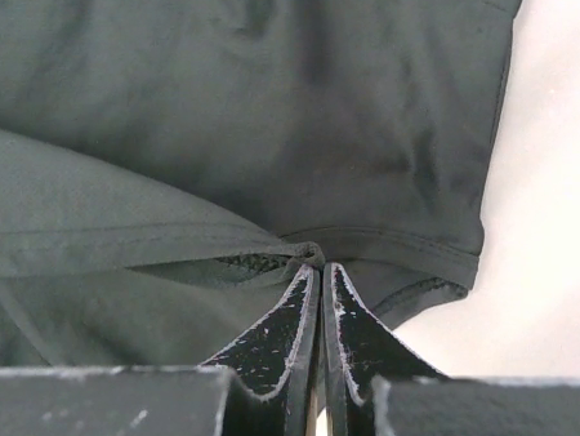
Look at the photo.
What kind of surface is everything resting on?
A plain, pale, whitish surface
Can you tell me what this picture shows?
A gripper with two dark, worn-edged fingers is at the hem of a dark grey-green piece of fabric that lies on a pale surface.
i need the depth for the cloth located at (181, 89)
207 mm
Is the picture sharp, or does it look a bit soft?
It looks a bit soft and grainy, though the main shapes are still clear.
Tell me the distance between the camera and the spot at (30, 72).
206 mm
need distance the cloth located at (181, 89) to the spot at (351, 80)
69 mm
